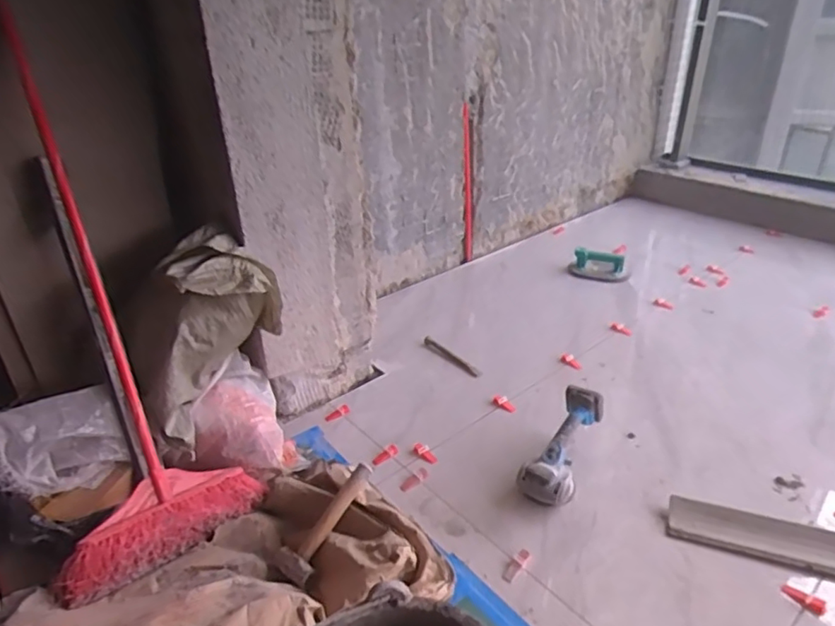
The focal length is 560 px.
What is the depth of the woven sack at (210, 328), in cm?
120.7
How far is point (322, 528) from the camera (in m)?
1.072
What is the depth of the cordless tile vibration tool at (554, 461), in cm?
126.3
